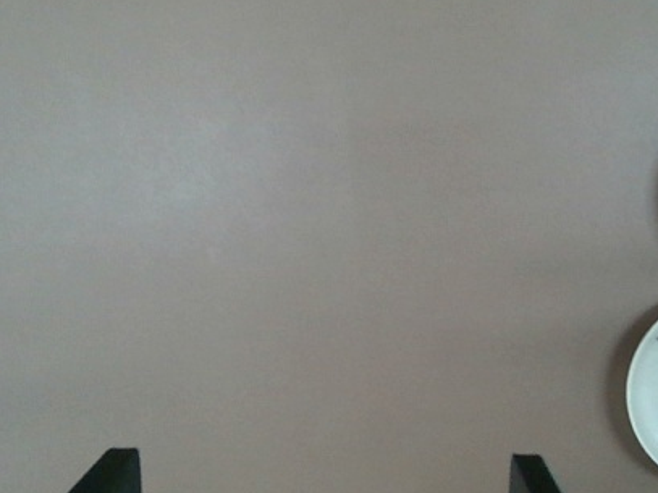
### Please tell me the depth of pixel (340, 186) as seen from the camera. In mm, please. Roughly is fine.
617mm

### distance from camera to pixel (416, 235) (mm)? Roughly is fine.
613mm

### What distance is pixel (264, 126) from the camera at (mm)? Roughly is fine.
621mm

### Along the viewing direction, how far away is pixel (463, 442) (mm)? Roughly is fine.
624mm

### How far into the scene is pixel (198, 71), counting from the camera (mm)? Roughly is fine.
624mm

